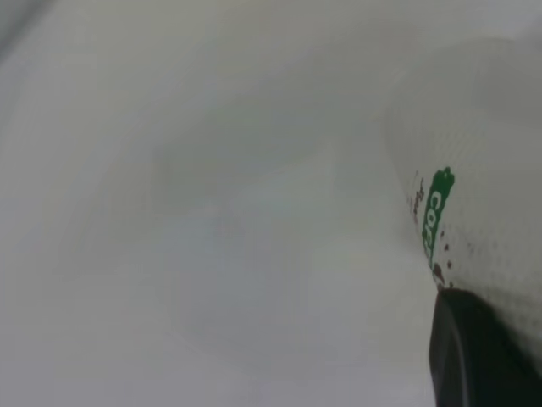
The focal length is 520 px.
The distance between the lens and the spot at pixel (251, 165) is 30.6 centimetres.
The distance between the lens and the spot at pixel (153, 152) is 34.1 centimetres.
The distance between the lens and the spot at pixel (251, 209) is 31.2 centimetres.
